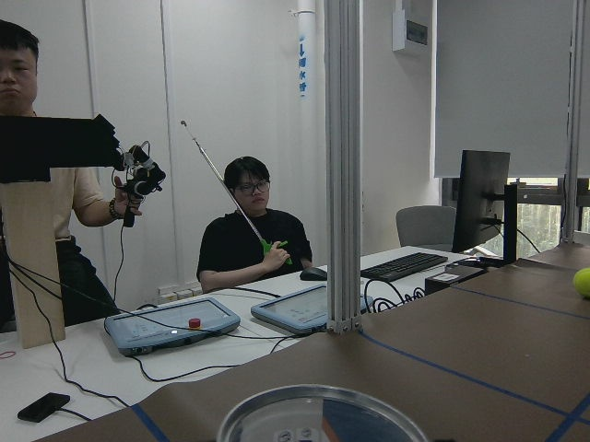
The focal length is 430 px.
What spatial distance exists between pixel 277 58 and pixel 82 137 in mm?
2221

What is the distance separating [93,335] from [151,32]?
196.1 cm

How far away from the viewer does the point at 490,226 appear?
4.984 feet

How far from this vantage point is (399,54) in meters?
2.833

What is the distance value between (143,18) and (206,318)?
6.594 feet

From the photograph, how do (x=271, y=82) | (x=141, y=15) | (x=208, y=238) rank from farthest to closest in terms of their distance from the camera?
(x=271, y=82)
(x=141, y=15)
(x=208, y=238)

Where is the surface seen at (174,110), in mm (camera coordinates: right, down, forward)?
(-724, -679, 2573)

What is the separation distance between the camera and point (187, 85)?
102.81 inches

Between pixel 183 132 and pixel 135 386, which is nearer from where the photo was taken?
pixel 135 386

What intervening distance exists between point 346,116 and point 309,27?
7.311 feet

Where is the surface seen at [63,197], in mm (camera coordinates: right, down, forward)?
(-780, -85, 1438)

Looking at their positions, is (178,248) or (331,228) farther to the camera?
(178,248)

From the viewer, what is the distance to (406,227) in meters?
2.607

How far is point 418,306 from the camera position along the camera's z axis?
940 mm

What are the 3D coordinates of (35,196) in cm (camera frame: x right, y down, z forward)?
(-61.0, -6.1, 100.3)

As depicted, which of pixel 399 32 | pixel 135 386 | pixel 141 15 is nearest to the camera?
pixel 135 386

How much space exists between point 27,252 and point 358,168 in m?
0.791

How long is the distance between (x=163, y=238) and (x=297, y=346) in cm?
202.5

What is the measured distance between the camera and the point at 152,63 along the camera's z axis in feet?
8.083

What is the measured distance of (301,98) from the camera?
110.13 inches

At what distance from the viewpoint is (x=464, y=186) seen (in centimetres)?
127.5

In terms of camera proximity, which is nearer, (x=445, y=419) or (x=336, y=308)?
(x=445, y=419)

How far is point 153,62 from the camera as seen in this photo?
8.093 ft
